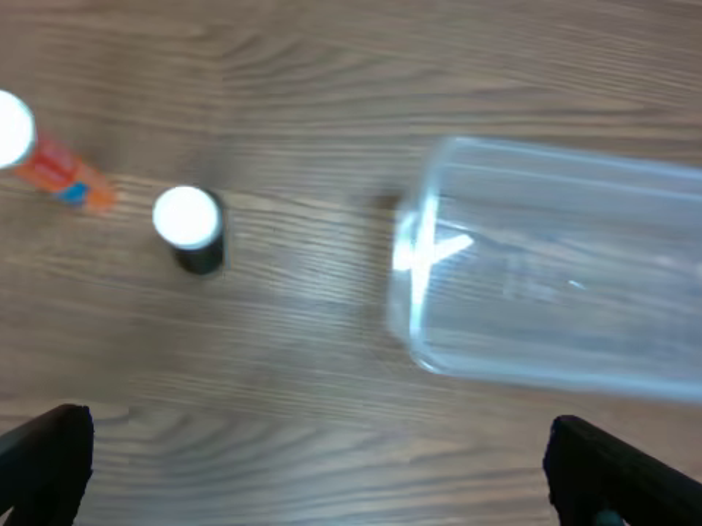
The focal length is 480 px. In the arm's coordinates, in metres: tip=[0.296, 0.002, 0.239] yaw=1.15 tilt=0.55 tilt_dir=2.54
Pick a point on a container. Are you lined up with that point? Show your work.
Container: at (587, 265)
Where the gripper would land: (277, 338)
Offset right in the picture ≈ 0.242 m
Offset up in the picture ≈ 0.058 m
Picture right, in the arm's axes = (cos(yaw), sin(yaw)) = (cos(1.15), sin(1.15)) = (0.408, 0.913)
Picture up, in the arm's axes = (-sin(yaw), cos(yaw)) = (-0.913, 0.408)
Move = offset right × picture right + offset up × picture up = 0.242 × (0.408, 0.913) + 0.058 × (-0.913, 0.408) = (0.046, 0.245) m
Target = tip + move = (0.296, 0.002) + (0.046, 0.245) = (0.342, 0.247) m
Length of the move = √(0.046² + 0.245²) = 0.249 m
Lined up (within 0.02 m)? 0.249 ≥ 0.02, so no
